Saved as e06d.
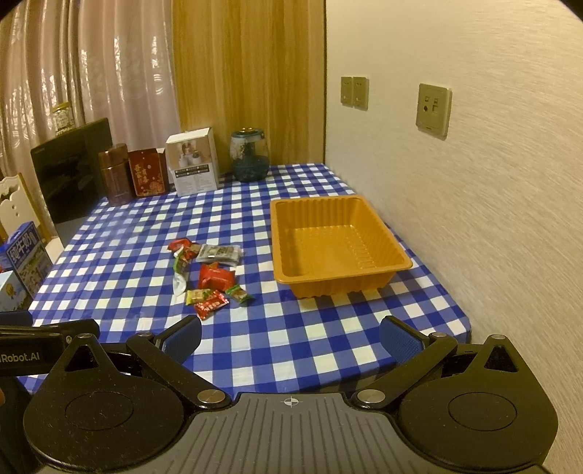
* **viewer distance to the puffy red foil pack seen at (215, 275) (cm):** 45.6
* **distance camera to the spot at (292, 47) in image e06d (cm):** 72.5
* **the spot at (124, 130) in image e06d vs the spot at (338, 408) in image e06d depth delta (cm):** 137.5
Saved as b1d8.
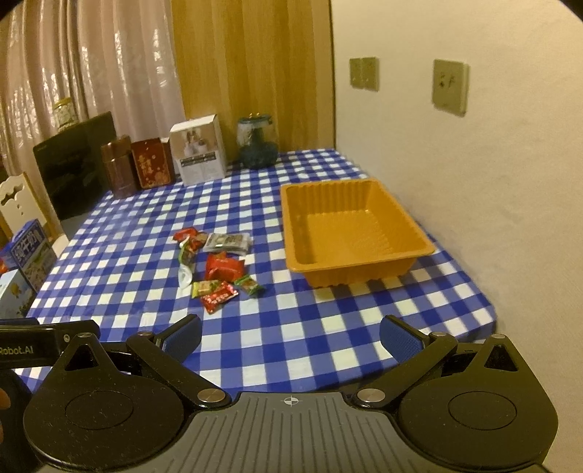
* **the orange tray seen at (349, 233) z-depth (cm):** 51.9
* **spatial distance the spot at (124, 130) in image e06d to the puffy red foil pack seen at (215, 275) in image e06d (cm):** 159.4
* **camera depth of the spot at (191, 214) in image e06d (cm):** 70.3
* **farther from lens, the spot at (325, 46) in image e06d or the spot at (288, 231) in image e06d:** spot at (325, 46) in image e06d
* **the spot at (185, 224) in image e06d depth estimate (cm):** 66.6
